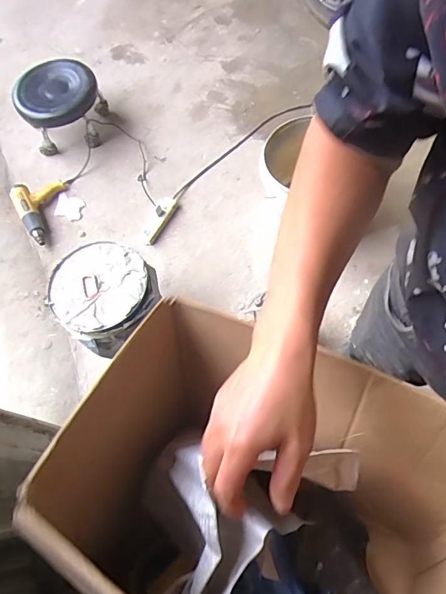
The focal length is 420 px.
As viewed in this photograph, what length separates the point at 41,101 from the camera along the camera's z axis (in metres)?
1.692

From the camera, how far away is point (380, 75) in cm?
27.3

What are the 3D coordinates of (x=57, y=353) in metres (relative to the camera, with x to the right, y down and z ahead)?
(-0.551, 0.190, 1.416)

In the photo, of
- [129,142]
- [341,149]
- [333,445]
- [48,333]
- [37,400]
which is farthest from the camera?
[129,142]

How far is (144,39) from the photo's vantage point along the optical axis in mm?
2121

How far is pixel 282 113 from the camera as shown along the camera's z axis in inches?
69.91

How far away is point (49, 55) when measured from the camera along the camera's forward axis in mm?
2279

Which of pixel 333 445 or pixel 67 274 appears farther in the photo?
pixel 67 274

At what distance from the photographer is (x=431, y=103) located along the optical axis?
10.86 inches

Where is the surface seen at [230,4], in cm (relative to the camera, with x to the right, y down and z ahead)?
(4.1, -149.7, 215.4)

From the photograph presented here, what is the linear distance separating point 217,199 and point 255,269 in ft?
1.113

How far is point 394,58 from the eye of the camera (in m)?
0.260

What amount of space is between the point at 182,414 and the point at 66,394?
535mm

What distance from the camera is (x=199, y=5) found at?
223.5cm

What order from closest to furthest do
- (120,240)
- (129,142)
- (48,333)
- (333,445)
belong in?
1. (333,445)
2. (48,333)
3. (120,240)
4. (129,142)

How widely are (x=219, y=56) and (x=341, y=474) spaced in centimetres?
206.7

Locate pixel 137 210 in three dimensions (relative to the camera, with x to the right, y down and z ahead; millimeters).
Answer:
(-329, -332, 1628)

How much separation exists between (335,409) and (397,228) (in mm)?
326

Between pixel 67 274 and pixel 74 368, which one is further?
pixel 74 368

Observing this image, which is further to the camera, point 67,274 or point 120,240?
point 120,240

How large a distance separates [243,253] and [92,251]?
0.553 m

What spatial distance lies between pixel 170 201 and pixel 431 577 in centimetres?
136.1

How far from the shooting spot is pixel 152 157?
5.607ft
